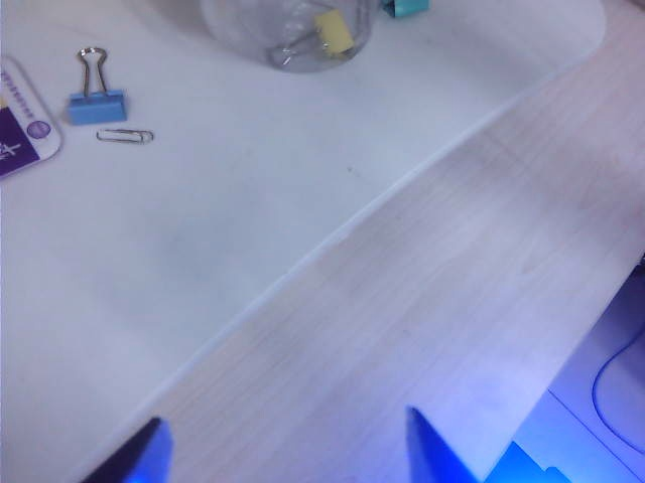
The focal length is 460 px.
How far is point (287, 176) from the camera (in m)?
0.246
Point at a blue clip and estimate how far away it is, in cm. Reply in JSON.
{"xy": [98, 102], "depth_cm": 23.6}
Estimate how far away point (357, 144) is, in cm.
26.0
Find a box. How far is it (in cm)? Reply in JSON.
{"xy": [287, 31], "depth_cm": 28.1}
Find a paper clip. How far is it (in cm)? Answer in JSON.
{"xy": [126, 134], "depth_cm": 23.9}
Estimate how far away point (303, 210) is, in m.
0.241
